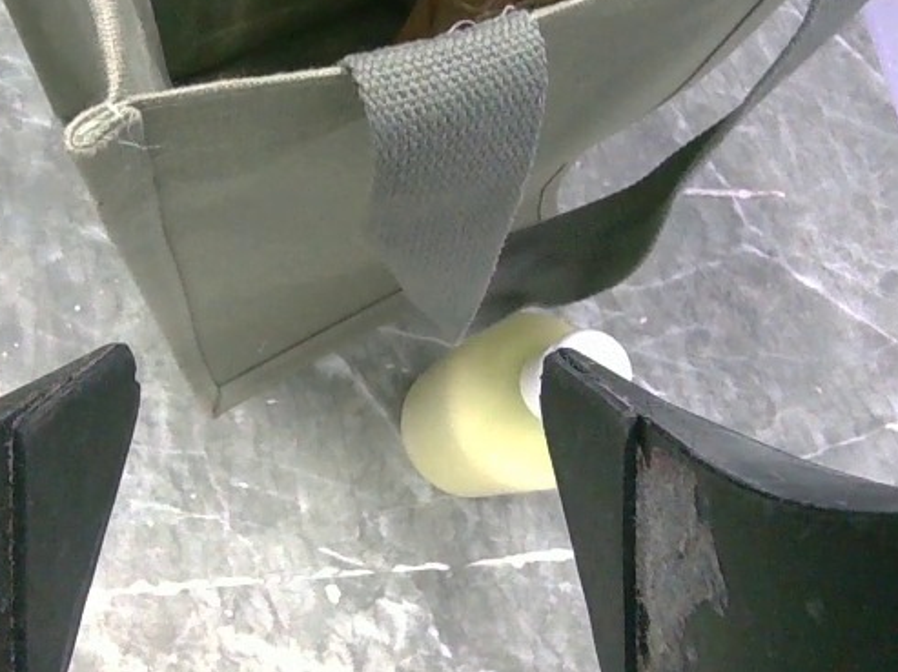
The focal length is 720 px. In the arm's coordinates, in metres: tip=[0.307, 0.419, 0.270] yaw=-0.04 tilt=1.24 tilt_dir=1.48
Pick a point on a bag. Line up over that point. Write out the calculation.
Bag: pixel (297, 183)
Where the gripper would land: (289, 466)
Error right in the picture ≈ -0.012 m
Error up in the picture ≈ 0.052 m
Picture right, in the arm's axes = (cos(yaw), sin(yaw)) = (cos(-0.04), sin(-0.04)) = (0.999, -0.040)
Picture up, in the arm's axes = (-sin(yaw), cos(yaw)) = (0.040, 0.999)
Move = error right × picture right + error up × picture up = -0.012 × (0.999, -0.040) + 0.052 × (0.040, 0.999) = (-0.010, 0.052) m
Target = tip + move = (0.307, 0.419) + (-0.010, 0.052) = (0.297, 0.471) m
Length of the move = √((-0.010)² + 0.052²) = 0.053 m
Lined up before moving (within 0.02 m)? 0.053 ≥ 0.02, so no
